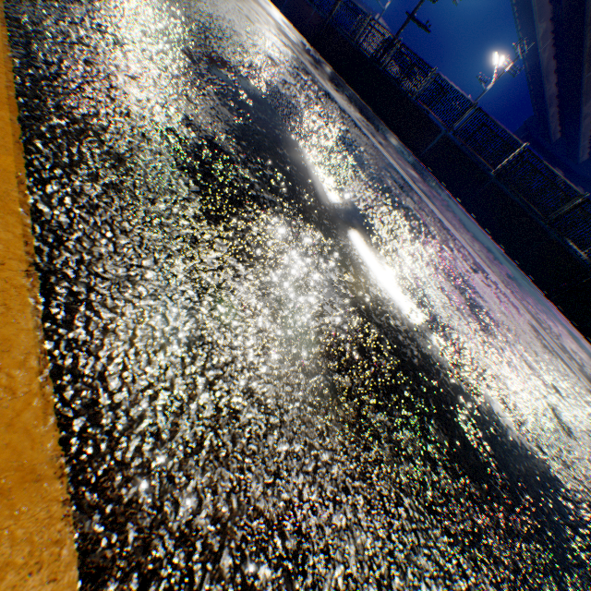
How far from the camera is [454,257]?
3789 millimetres

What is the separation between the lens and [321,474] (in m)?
0.74

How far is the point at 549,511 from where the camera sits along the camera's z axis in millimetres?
1328

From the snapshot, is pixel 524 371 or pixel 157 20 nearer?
pixel 157 20

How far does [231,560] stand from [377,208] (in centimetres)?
278

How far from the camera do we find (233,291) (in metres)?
0.94

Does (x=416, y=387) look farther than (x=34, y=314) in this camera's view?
Yes

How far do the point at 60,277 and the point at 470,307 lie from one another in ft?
9.71

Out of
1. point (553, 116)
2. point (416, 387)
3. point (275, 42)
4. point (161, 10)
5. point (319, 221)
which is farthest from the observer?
point (553, 116)

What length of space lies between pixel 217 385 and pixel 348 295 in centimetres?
84

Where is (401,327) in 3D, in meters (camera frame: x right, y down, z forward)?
(0.55, 0.17, 1.54)

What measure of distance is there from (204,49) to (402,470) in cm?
321

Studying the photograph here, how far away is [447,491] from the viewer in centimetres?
99

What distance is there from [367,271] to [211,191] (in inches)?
37.6

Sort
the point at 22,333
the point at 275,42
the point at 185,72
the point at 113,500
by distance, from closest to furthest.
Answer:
the point at 113,500 → the point at 22,333 → the point at 185,72 → the point at 275,42

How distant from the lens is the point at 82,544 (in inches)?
16.9

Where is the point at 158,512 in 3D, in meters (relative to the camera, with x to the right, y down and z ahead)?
(-0.23, 0.37, 0.50)

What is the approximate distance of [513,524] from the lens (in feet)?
3.62

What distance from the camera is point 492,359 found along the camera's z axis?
2.16 meters

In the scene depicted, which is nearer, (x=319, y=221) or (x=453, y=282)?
(x=319, y=221)

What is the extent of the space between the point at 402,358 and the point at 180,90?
185 cm

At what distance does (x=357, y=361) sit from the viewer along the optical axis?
1.12m

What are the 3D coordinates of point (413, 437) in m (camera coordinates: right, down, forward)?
(0.42, 0.50, 1.05)
